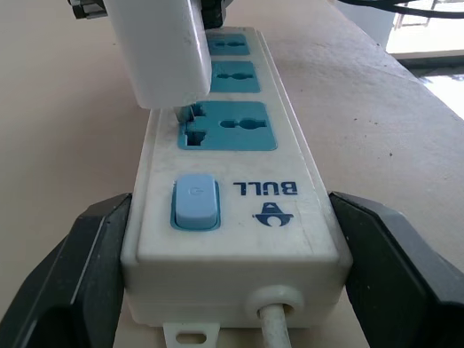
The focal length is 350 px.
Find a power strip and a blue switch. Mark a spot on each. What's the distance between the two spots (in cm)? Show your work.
Power strip: pixel (273, 248), depth: about 8.6 cm
Blue switch: pixel (194, 203), depth: about 9.3 cm
Gap across the image: about 2.2 cm
Depth gap = 9.3 - 8.6 = 0.7 cm
Distance = sqrt(gap across the image^2 + depth gap^2) = sqrt(2.2^2 + 0.7^2) = 2.3 cm
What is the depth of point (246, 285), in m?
0.09
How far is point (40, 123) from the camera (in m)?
0.20
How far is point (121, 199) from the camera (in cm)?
9.7
